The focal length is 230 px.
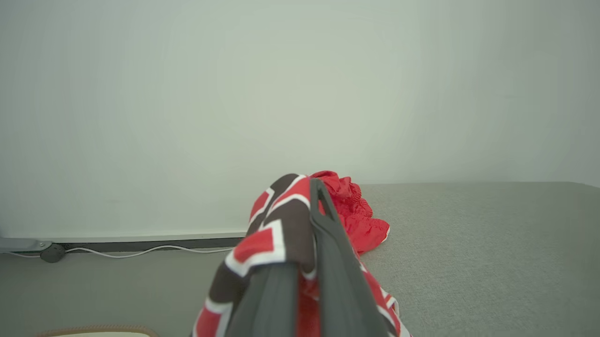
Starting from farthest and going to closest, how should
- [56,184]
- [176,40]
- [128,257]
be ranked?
1. [128,257]
2. [56,184]
3. [176,40]

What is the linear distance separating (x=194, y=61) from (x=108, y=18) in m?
0.19

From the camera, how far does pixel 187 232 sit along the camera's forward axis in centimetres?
71.1

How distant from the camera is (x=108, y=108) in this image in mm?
539

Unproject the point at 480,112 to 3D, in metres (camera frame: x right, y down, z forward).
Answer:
(0.524, -0.161, 0.662)

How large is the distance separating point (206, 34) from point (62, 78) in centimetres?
34.7

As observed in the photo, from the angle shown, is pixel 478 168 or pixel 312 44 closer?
pixel 312 44

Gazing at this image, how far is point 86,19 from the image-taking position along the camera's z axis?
45.8 cm

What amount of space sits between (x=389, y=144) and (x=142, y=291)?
778 mm

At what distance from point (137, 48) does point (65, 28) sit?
0.492ft

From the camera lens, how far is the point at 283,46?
1.746 ft

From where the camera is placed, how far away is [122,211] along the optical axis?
25.77 inches

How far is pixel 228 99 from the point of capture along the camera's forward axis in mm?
570

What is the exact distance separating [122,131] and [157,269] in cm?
39.2

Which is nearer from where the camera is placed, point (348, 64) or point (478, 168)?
point (348, 64)

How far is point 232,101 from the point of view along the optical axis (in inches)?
22.56

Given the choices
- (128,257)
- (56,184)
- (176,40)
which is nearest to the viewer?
(176,40)

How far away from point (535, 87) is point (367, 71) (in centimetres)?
50.5

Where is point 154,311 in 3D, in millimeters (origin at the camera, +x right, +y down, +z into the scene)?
(-351, 346, 538)

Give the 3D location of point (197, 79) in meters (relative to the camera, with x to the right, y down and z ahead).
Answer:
(-0.244, -0.208, 0.540)

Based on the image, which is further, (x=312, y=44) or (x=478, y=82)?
(x=478, y=82)

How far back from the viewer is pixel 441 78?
23.69 inches

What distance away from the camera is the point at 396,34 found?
539 millimetres
